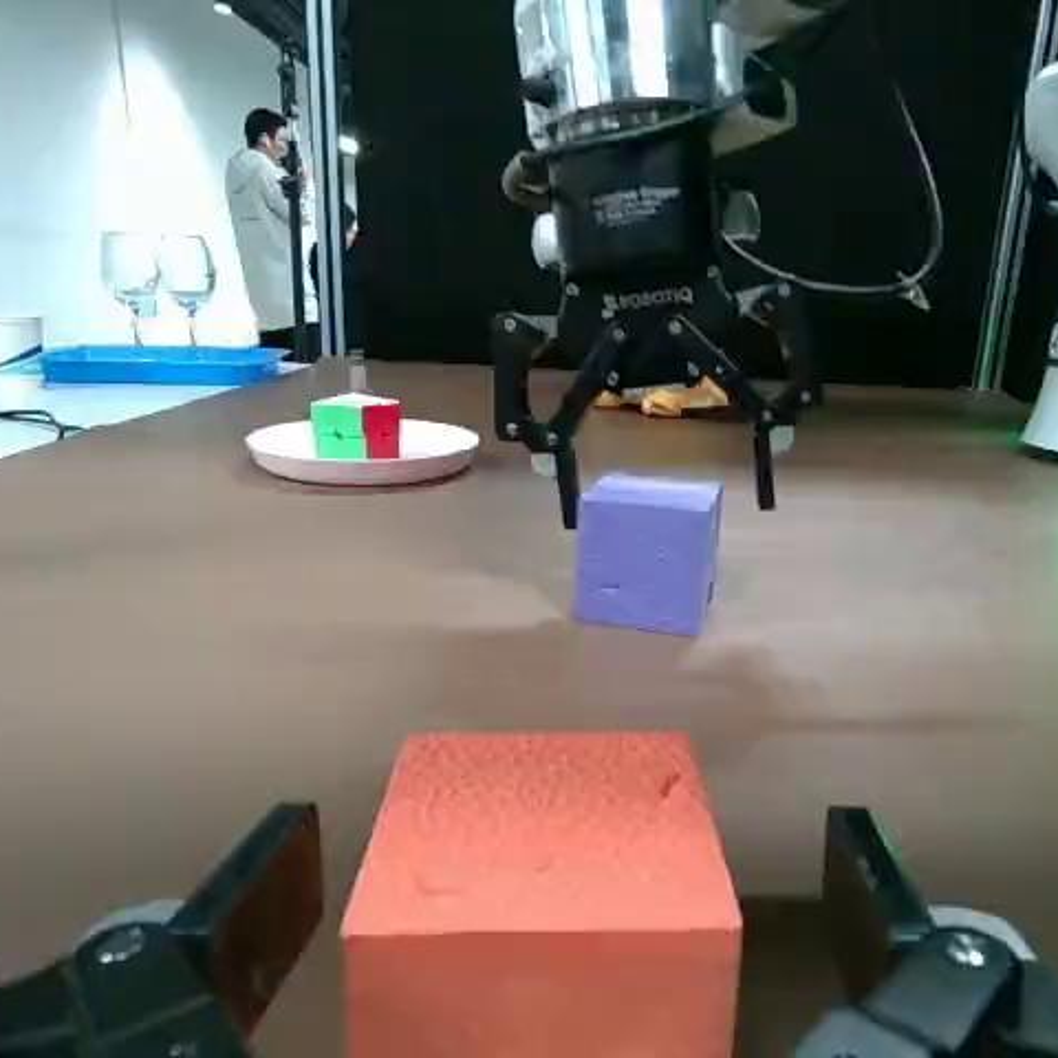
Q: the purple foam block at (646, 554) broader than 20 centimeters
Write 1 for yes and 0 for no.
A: 0
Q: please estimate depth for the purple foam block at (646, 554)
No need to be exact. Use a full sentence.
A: From where the picture was taken, the purple foam block at (646, 554) is about 39 centimeters away.
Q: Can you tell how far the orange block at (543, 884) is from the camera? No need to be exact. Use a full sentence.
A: The orange block at (543, 884) lies at roughly 14 centimeters from the camera.
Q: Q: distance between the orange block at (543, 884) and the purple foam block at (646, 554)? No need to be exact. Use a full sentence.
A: The distance separating the orange block at (543, 884) and the purple foam block at (646, 554) is roughly 26 centimeters.
